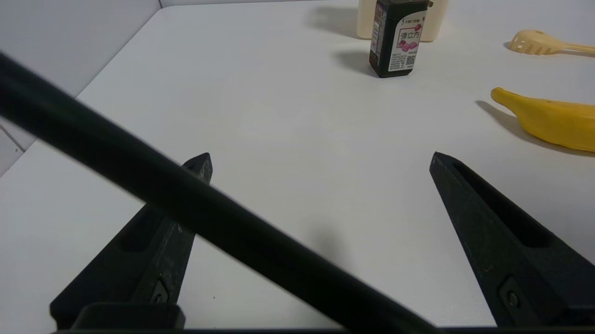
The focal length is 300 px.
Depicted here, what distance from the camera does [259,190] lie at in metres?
0.229

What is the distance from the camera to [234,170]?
0.246 m

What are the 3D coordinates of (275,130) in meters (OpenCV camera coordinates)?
(-0.020, -0.036, 0.281)

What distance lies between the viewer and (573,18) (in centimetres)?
44.4

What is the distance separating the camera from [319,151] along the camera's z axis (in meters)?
0.257

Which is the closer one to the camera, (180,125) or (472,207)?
(472,207)

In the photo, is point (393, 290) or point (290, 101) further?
point (290, 101)

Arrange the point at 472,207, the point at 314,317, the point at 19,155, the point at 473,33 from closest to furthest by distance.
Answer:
the point at 472,207 < the point at 314,317 < the point at 19,155 < the point at 473,33

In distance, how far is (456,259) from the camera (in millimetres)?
182

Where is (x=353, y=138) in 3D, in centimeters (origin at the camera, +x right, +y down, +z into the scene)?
(5.0, -2.7, 26.8)

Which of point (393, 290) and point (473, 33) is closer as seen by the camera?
point (393, 290)

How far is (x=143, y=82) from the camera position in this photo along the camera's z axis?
359mm

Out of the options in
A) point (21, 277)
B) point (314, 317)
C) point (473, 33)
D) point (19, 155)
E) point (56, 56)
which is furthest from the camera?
point (473, 33)

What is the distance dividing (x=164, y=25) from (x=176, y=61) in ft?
0.498

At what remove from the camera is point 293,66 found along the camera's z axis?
0.372 metres

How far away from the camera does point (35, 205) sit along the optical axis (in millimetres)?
227

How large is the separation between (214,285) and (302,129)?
157 millimetres

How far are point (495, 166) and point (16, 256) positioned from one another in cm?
35.0

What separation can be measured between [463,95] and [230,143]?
0.242m

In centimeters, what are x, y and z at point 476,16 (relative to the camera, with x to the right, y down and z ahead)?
(28.2, -24.1, 46.7)

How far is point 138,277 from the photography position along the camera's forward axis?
65 millimetres

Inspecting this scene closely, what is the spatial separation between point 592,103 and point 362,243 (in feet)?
0.941

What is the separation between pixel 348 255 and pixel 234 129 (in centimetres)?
16.2
